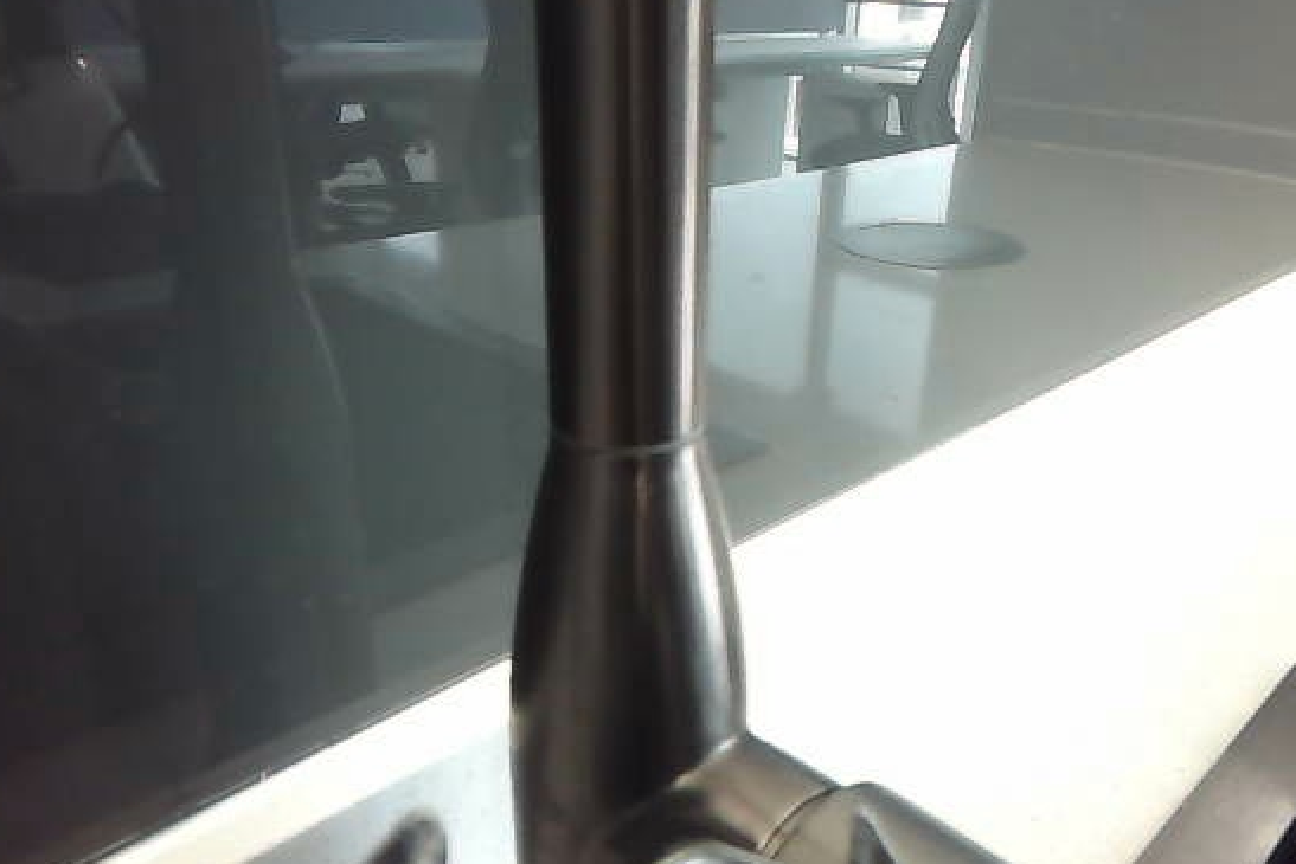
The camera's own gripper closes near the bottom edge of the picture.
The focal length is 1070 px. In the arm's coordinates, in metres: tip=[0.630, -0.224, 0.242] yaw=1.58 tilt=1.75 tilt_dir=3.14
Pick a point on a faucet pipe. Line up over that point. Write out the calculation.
Faucet pipe: pixel (621, 330)
Going straight down, the gripper lands at: (642, 857)
Error right in the picture ≈ -0.008 m
Error up in the picture ≈ 0.074 m
Picture right, in the arm's axes = (cos(yaw), sin(yaw)) = (cos(1.58), sin(1.58)) = (-0.009, 1.000)
Picture up, in the arm's axes = (-sin(yaw), cos(yaw)) = (-1.000, -0.009)
Move = error right · picture right + error up · picture up = -0.008 · (-0.009, 1.000) + 0.074 · (-1.000, -0.009) = (-0.074, -0.009) m
New position = tip + move = (0.630, -0.224) + (-0.074, -0.009) = (0.556, -0.233) m
Length of the move = √((-0.074)² + (-0.009)²) = 0.075 m
Already lined up (within 0.02 m)? 0.075 ≥ 0.02, so no
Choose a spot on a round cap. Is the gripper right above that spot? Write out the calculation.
Round cap: pixel (929, 242)
Going straight down, the gripper lands at: (642, 857)
Error right in the picture ≈ 0.068 m
Error up in the picture ≈ 0.276 m
Picture right, in the arm's axes = (cos(yaw), sin(yaw)) = (cos(1.58), sin(1.58)) = (-0.009, 1.000)
Picture up, in the arm's axes = (-sin(yaw), cos(yaw)) = (-1.000, -0.009)
Move = error right · picture right + error up · picture up = 0.068 · (-0.009, 1.000) + 0.276 · (-1.000, -0.009) = (-0.277, 0.066) m
New position = tip + move = (0.630, -0.224) + (-0.277, 0.066) = (0.353, -0.158) m
Length of the move = √((-0.277)² + 0.066²) = 0.285 m
Lined up (within 0.02 m)? 0.285 ≥ 0.02, so no
